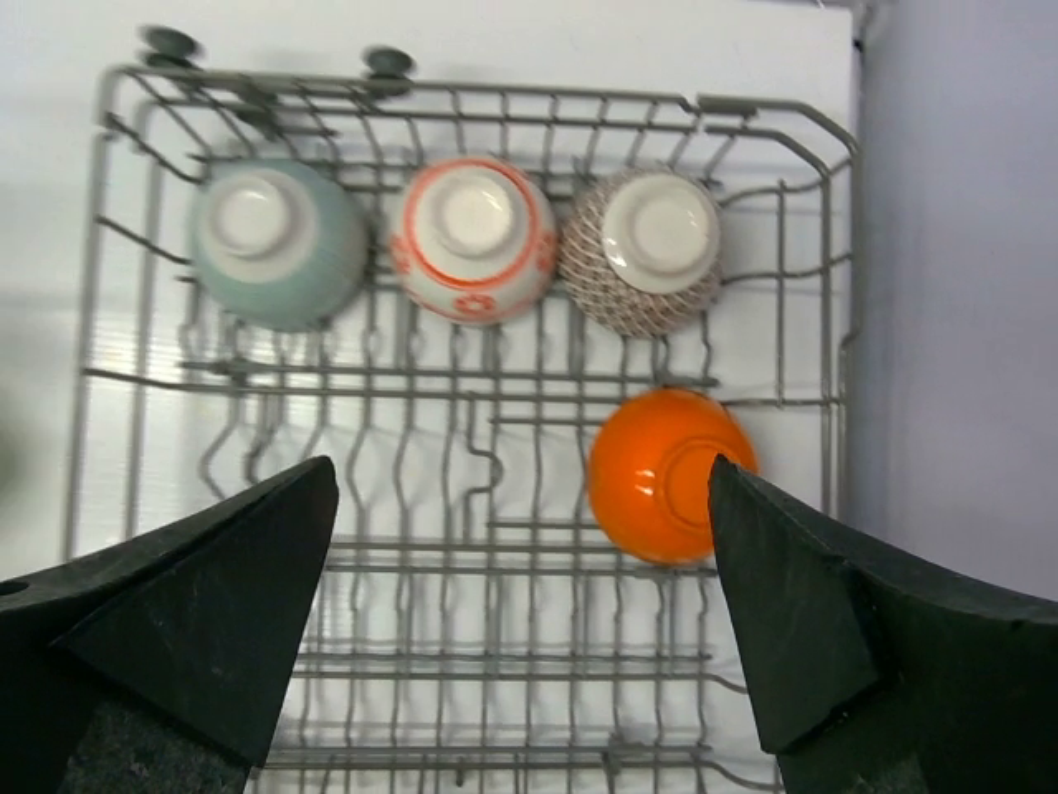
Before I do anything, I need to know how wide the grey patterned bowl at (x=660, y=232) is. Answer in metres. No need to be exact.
Roughly 0.10 metres.
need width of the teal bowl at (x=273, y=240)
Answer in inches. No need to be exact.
Best guess: 4 inches.
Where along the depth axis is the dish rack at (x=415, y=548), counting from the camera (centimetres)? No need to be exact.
About 43 centimetres.
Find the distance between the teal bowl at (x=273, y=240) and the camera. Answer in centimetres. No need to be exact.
38 centimetres, roughly.
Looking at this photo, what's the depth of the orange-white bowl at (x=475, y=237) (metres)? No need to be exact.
0.38 metres or so.
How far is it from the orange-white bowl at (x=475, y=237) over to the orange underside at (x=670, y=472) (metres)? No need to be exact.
0.18 metres
